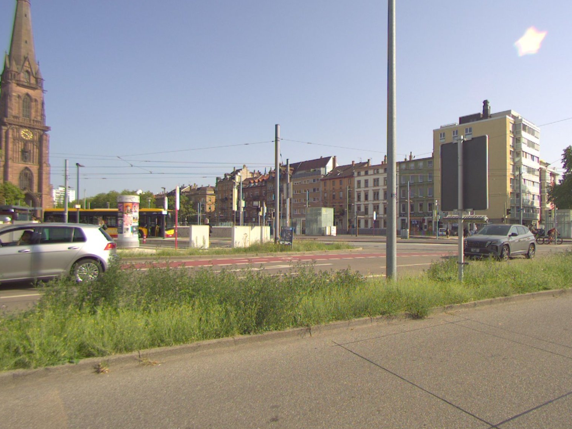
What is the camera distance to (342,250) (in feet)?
61.6

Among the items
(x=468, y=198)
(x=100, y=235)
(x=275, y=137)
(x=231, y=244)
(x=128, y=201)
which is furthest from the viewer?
(x=275, y=137)

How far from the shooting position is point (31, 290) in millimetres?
8653

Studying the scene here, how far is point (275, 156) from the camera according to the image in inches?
876

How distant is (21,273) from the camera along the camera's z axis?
28.7ft

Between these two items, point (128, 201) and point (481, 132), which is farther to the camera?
point (128, 201)

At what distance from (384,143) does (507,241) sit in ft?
42.0

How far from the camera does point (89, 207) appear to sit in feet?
124

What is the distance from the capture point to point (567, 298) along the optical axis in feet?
22.2

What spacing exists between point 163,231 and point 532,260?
33004 mm

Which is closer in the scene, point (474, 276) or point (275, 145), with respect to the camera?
point (474, 276)

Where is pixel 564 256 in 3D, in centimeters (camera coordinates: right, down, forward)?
(970, 140, 1231)

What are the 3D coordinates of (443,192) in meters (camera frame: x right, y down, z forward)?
(3.82, -0.51, 8.75)

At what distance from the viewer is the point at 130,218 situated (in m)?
20.9

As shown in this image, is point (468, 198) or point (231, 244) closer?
point (468, 198)

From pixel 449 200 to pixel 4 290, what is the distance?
10.0 metres

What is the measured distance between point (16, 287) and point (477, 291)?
32.1ft

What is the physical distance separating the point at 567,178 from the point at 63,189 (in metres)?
80.3

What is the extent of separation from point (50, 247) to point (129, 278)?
419cm

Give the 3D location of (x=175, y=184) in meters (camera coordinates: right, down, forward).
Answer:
(-6.34, -1.69, 22.17)

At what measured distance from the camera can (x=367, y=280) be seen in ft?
20.7

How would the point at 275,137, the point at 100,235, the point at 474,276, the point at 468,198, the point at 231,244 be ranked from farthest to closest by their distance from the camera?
the point at 275,137, the point at 231,244, the point at 100,235, the point at 468,198, the point at 474,276

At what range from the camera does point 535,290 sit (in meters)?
7.07
